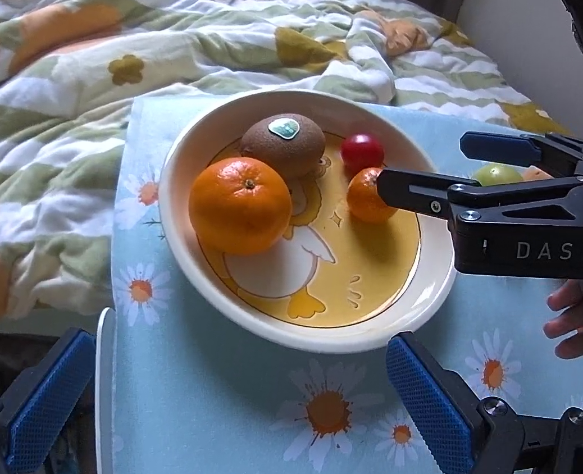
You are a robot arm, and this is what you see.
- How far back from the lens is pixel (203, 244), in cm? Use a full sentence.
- The camera is separated from pixel (203, 244) by 20.3 centimeters.
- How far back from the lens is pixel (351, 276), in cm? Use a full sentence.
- Pixel (351, 276) sits 21.9 centimeters from the camera.
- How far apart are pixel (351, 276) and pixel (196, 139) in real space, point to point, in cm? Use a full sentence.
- As the crow flies, pixel (351, 276) to pixel (196, 139) is 13.6 centimeters.
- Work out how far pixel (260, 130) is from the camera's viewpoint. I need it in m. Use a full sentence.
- The range from the camera to pixel (260, 130) is 0.220 meters.
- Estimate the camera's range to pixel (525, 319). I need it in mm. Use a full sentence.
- Measured from the camera, pixel (525, 319) is 241 millimeters away.
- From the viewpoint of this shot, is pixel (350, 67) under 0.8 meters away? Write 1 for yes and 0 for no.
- 1
